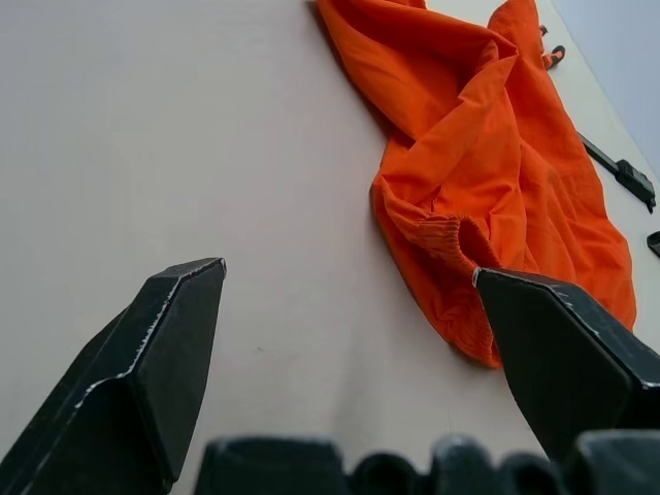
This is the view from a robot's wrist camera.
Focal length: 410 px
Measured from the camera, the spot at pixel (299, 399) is 6.3 inches away.
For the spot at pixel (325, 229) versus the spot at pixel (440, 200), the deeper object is the spot at pixel (440, 200).
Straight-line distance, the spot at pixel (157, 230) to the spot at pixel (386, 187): 4.6 inches.
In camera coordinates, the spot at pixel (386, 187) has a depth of 8.5 inches.
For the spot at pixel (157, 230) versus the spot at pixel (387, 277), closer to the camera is the spot at pixel (157, 230).
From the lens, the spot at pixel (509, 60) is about 9.7 inches away.
